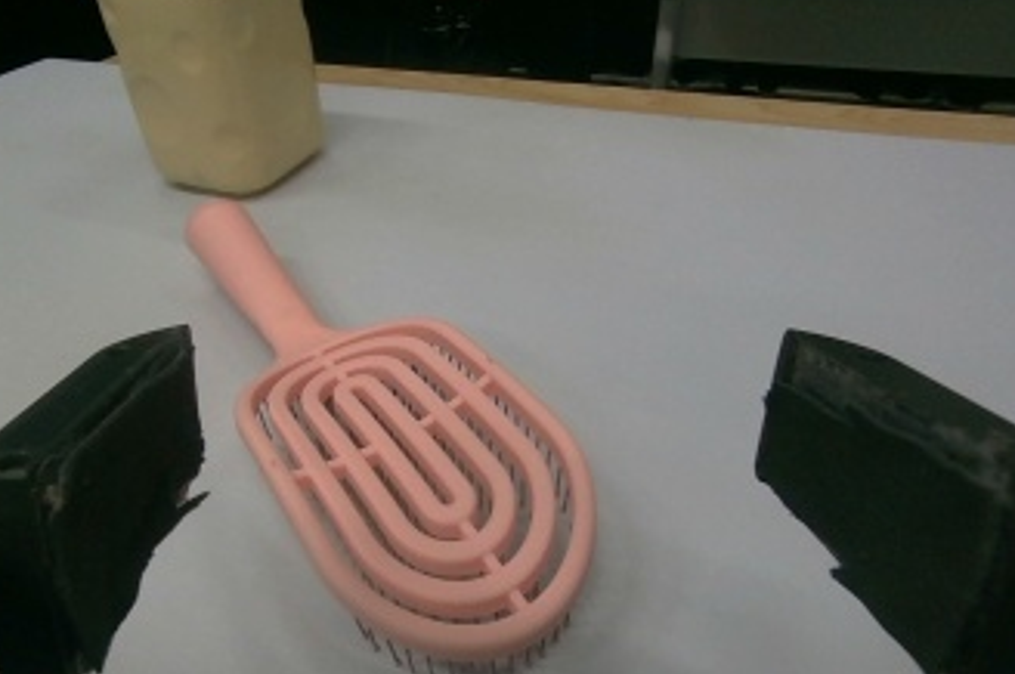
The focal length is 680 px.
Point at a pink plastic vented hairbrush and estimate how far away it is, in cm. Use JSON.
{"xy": [422, 462], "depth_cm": 17.2}
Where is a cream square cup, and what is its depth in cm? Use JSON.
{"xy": [205, 20], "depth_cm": 31.2}
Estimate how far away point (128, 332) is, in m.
0.286
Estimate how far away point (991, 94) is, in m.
1.373
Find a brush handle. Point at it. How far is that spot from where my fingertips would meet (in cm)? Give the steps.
Where the fingertips would meet: at (463, 366), depth: about 11.2 cm
Brush handle: at (221, 233), depth: about 27.9 cm
Forward = object depth - fingertip depth = 27.9 - 11.2 = 16.7 cm
Right of the fingertips: about -8.7 cm
Down from the fingertips: about -4.5 cm
Distance = sqrt(forward^2 + right^2 + down^2) = sqrt(16.7^2 + (-8.7)^2 + (-4.5)^2) = 19.4 cm
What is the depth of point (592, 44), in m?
1.666
